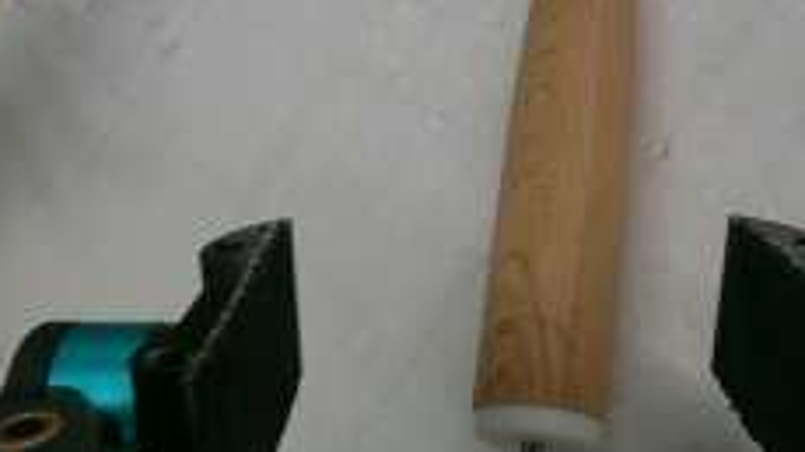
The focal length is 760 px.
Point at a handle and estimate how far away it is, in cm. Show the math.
Location: (561, 201)
Edges: (507, 154), (625, 167)
Size in the image = √((625 − 507)² + (167 − 154)²) = 119 px
True size ≈ 2.1 cm
Distance = focal length × true size ÷ size in the image = 760 × 2.1 ÷ 119 = 13.4 cm
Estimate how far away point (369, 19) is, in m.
0.208
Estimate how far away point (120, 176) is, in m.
0.256
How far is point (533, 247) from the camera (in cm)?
12.6
